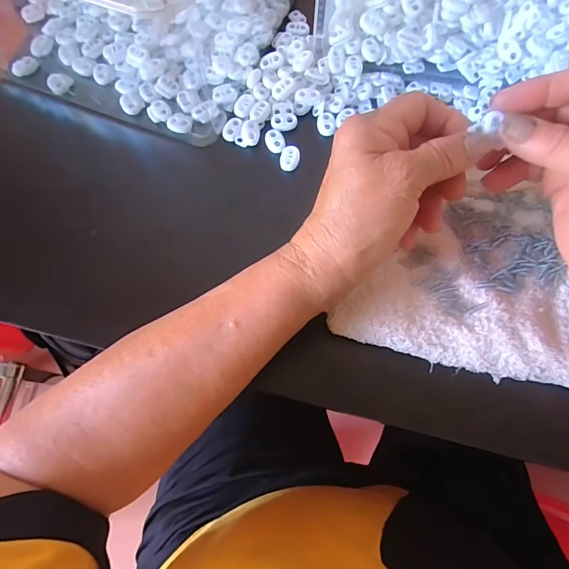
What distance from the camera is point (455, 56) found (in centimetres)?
34.6

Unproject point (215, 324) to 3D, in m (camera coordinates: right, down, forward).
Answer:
(-0.039, 0.023, 0.230)

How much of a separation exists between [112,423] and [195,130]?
26.0cm

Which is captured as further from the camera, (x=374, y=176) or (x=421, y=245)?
(x=421, y=245)

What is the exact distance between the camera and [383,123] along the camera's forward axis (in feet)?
0.734

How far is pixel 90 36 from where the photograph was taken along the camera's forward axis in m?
0.377

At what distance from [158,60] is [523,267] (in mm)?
356

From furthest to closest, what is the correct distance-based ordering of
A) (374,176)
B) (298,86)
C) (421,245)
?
(298,86)
(421,245)
(374,176)

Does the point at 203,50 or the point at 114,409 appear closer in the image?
the point at 114,409

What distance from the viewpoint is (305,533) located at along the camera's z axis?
0.265 m

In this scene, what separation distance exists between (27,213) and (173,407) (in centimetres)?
23.5

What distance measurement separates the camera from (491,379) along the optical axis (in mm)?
276

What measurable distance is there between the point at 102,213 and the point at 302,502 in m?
0.298

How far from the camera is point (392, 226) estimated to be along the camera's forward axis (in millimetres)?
218

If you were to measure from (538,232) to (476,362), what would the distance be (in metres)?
0.109

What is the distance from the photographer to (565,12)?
0.329m

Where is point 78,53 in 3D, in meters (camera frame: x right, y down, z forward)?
(-0.192, -0.216, 0.376)

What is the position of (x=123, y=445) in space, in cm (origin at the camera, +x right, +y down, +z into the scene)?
(-9.0, 9.0, 22.5)

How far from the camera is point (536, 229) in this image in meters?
0.293

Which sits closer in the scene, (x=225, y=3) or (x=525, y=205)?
(x=525, y=205)

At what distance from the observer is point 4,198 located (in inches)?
13.54

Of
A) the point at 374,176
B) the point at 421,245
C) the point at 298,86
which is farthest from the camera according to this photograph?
the point at 298,86

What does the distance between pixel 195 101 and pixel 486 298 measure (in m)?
0.293
